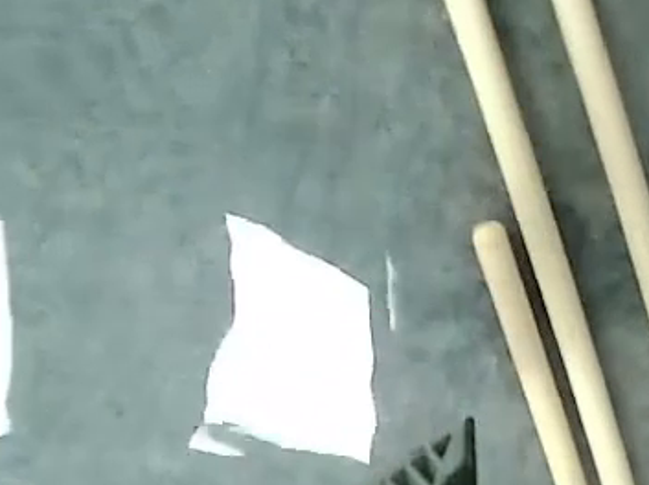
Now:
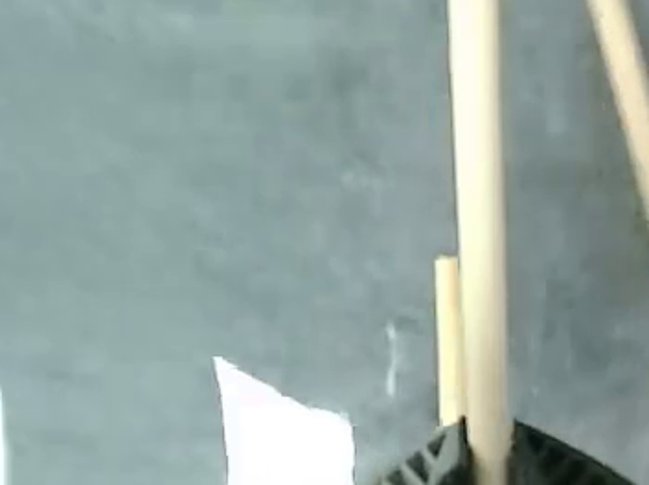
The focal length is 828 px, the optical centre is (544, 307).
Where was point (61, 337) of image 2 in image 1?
[45, 174]
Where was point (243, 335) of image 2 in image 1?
[255, 184]
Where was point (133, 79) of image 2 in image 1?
out of view
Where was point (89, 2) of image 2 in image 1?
out of view
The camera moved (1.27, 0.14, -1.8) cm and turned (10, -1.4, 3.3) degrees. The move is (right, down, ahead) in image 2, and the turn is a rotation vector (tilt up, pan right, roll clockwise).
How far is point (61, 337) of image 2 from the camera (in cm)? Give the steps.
Same point in image 1: (45, 174)
Lens distortion: small
With the camera's turn undone = (45, 174) rotated by (-10, 1.4, -3.3) degrees = (74, 348)
Parallax in x = 74 − 61 = 13 px
Pixels from centre = 74 − 544 = -470 px
Depth = (focal length × move right − pixels from centre × move ahead) ÷ parallax = (828 × 1.27 − (-470) × (-1.8)) ÷ 13 = (1051.56 − 846) ÷ 13 = 205.56 ÷ 13 = 15.8 cm
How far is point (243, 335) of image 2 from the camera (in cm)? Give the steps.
Same point in image 1: (255, 184)
Lens distortion: small
With the camera's turn undone = (255, 184) rotated by (-10, 1.4, -3.3) degrees = (278, 346)
Parallax in x = 278 − 243 = 35 px
Pixels from centre = 278 − 544 = -266 px
Depth = (focal length × move right − pixels from centre × move ahead) ÷ parallax = (828 × 1.27 − (-266) × (-1.8)) ÷ 35 = (1051.56 − 478.8) ÷ 35 = 572.76 ÷ 35 = 16.4 cm
